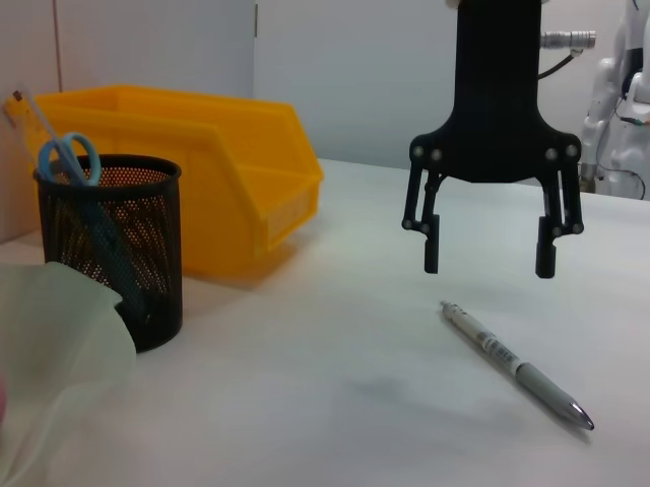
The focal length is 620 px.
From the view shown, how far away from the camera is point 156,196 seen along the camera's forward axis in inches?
13.71

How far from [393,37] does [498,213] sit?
33.3 centimetres

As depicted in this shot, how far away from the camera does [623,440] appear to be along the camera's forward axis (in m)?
0.322

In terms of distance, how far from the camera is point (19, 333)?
34.0 cm

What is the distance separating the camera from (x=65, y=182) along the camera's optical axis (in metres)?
0.376

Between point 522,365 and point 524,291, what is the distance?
0.141 m

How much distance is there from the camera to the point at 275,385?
349mm

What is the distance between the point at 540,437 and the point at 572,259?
287 mm

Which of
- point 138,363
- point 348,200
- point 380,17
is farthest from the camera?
point 380,17

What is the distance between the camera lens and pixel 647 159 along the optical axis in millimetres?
1776

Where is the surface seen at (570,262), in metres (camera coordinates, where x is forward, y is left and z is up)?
(0.561, -0.227, -0.015)

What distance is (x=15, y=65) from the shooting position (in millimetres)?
503

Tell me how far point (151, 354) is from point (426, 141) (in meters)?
0.203

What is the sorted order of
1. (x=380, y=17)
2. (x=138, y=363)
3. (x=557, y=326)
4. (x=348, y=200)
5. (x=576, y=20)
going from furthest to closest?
(x=576, y=20) → (x=380, y=17) → (x=348, y=200) → (x=557, y=326) → (x=138, y=363)

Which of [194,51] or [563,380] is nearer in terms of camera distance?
[563,380]

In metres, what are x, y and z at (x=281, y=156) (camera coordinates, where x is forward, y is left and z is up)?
(0.555, 0.033, 0.080)

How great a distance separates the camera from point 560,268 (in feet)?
1.784

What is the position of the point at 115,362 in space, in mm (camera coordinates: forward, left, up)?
(269, 88, -51)

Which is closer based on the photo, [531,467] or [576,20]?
[531,467]

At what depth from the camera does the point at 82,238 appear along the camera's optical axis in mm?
344

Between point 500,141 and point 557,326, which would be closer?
point 500,141

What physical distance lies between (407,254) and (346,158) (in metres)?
0.417

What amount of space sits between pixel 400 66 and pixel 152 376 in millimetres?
666
